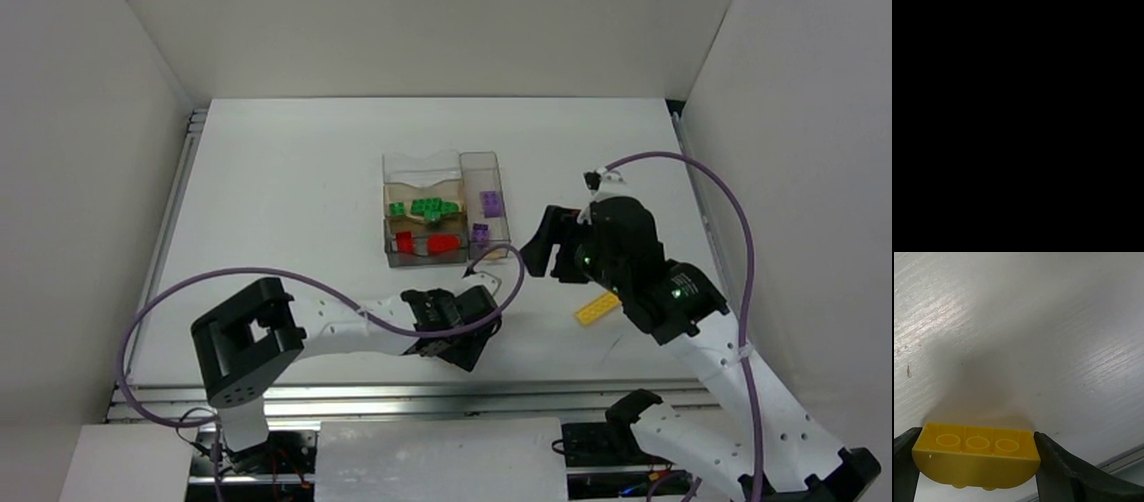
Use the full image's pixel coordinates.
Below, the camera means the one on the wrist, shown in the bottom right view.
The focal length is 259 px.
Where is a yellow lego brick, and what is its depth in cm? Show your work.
Location: (976, 457)
Opposite edges: (911, 452), (1039, 463)
Apparent span = sqrt((1039 - 911)**2 + (463 - 452)**2) = 128 px
True span ~ 6.0 cm
Distance from the camera = focal length * true span / apparent span = 259 * 6.0 / 128 = 12.1 cm
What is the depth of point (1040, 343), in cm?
13.9
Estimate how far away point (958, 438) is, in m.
0.131
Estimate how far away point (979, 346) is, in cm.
14.0
